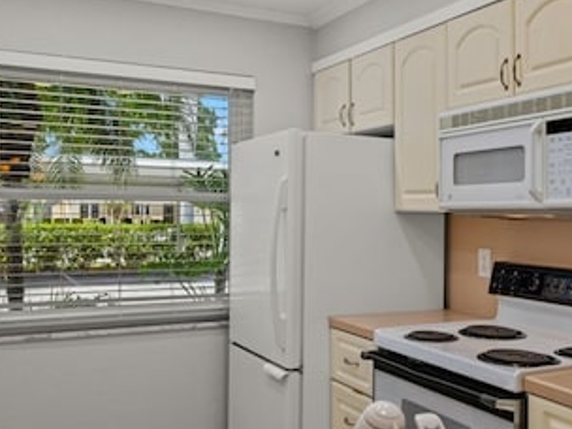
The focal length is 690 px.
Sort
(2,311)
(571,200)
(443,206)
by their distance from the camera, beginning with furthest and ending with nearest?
(2,311) → (443,206) → (571,200)

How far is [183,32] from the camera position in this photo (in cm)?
356

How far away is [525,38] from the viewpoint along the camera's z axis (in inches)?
91.6

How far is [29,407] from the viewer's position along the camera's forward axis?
3268 millimetres

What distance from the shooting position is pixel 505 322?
273 centimetres

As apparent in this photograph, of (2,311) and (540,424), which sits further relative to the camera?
(2,311)

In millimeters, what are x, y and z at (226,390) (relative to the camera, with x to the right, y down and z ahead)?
(-298, 908, 3621)

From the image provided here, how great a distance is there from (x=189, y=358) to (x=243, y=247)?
2.25 ft

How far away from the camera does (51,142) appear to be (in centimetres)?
337

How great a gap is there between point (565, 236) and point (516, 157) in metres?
0.46

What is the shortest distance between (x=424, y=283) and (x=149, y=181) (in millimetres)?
1454

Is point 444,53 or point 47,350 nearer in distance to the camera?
point 444,53

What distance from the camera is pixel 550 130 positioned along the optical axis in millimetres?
2184

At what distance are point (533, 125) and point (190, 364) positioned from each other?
2.14m

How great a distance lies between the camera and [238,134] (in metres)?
3.70

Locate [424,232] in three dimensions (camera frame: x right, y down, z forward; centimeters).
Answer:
(64, 8, 315)

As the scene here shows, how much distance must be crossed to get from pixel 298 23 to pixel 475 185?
1.71 m

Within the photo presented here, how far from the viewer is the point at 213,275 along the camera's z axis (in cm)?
369

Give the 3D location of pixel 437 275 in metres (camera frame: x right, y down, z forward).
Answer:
(0.71, 0.28, 3.17)

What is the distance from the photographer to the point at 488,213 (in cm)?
267

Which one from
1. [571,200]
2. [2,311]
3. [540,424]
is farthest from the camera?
[2,311]

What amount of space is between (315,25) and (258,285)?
1550 mm

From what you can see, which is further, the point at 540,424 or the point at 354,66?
the point at 354,66
